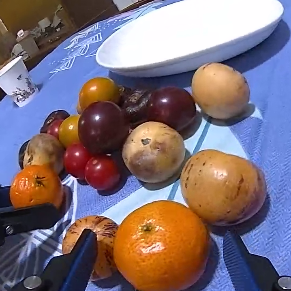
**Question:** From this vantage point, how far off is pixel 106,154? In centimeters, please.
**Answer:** The distance from the camera to pixel 106,154 is 18.0 cm.

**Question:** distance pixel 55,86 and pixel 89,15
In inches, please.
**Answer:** The distance of pixel 55,86 from pixel 89,15 is about 42.3 in.

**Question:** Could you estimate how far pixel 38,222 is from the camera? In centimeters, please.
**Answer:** From the lens, pixel 38,222 is about 16.3 cm away.

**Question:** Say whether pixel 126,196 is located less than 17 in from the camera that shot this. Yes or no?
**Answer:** Yes.

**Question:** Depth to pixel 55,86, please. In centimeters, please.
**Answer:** The estimated depth of pixel 55,86 from the camera is 43.1 cm.

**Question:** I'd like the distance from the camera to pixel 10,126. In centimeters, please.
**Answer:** The depth of pixel 10,126 is 40.3 cm.

